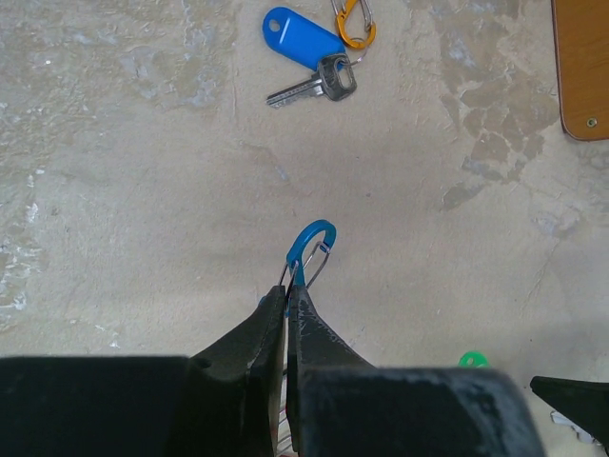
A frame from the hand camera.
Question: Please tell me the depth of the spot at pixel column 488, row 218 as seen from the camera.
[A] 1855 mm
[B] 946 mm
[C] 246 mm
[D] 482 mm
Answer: C

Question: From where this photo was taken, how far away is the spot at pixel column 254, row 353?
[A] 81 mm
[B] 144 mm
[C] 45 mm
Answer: A

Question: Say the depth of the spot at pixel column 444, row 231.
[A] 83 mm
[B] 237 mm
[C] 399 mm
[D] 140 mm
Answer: B

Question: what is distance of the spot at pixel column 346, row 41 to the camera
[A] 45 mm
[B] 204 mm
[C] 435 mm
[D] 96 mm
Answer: B

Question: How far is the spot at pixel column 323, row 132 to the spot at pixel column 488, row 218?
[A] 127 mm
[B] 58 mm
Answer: A

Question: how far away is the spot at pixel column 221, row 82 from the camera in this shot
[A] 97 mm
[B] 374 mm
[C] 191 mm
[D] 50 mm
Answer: C

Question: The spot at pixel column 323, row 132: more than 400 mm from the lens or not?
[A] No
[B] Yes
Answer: A

